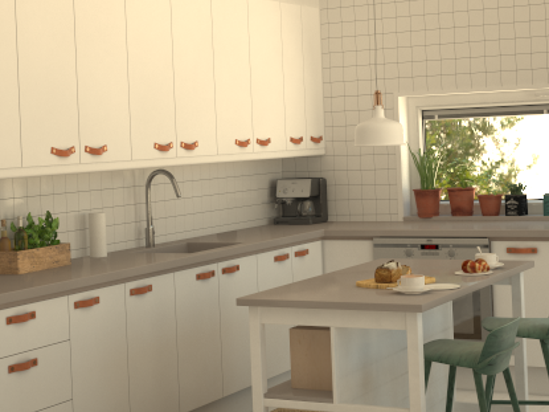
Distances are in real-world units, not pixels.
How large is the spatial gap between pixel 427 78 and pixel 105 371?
3.08m

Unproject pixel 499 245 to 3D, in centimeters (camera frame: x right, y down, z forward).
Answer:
(126, 22, 658)

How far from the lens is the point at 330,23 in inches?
299

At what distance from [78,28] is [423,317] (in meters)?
2.08

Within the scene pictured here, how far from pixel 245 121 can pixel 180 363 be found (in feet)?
5.35

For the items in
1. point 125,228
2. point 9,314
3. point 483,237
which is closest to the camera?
point 9,314

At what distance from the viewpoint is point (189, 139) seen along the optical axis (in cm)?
626

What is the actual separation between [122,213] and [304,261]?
121 centimetres

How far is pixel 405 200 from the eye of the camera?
24.6ft

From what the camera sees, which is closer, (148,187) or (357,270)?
(357,270)

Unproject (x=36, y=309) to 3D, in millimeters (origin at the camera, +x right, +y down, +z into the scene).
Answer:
(-975, 420, 4854)

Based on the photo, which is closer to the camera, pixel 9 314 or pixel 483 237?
pixel 9 314

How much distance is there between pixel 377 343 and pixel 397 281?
38 cm

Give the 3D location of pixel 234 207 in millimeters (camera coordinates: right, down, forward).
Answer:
(-246, 6, 7312)

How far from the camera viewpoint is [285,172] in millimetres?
7849

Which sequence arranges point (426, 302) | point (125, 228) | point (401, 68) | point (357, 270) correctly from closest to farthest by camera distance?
1. point (426, 302)
2. point (357, 270)
3. point (125, 228)
4. point (401, 68)

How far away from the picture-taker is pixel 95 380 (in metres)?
5.20

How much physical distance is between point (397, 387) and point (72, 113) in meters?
1.92

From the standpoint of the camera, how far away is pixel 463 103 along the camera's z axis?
7.36m

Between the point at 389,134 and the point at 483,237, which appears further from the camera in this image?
the point at 483,237

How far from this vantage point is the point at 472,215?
733 cm

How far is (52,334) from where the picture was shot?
4.94 meters

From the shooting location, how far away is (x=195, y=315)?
5892 millimetres
